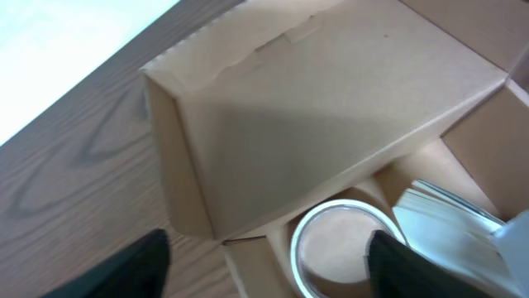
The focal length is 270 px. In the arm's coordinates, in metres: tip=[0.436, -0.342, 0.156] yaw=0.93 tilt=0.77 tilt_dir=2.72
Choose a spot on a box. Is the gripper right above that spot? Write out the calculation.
Box: pixel (309, 89)
Spot straight below the gripper: (300, 236)
Error right in the picture: about 0.015 m
Error up in the picture: about 0.100 m
Picture right, in the arm's axes = (cos(yaw), sin(yaw)) = (cos(0.93), sin(0.93)) = (0.598, 0.802)
Picture up, in the arm's axes = (-sin(yaw), cos(yaw)) = (-0.802, 0.598)
Move = error right * picture right + error up * picture up = 0.015 * (0.598, 0.802) + 0.100 * (-0.802, 0.598) = (-0.071, 0.072) m
Target = tip + move = (0.436, -0.342) + (-0.071, 0.072) = (0.365, -0.270) m
Length of the move = sqrt((-0.071)^2 + 0.072^2) = 0.101 m
Lined up (within 0.02 m)? 0.101 >= 0.02, so no
